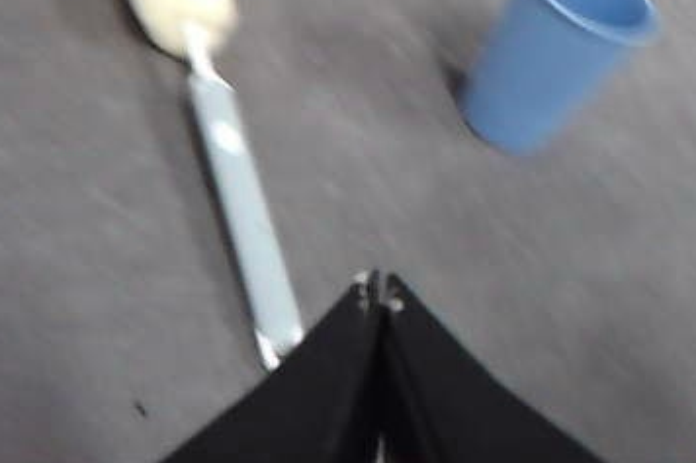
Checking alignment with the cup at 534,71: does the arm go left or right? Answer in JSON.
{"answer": "right"}

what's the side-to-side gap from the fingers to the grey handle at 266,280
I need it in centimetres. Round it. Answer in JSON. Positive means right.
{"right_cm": -5}

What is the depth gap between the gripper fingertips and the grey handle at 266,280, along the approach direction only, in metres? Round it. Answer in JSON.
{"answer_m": 0.22}

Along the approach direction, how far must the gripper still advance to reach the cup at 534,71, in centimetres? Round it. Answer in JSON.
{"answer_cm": 36}

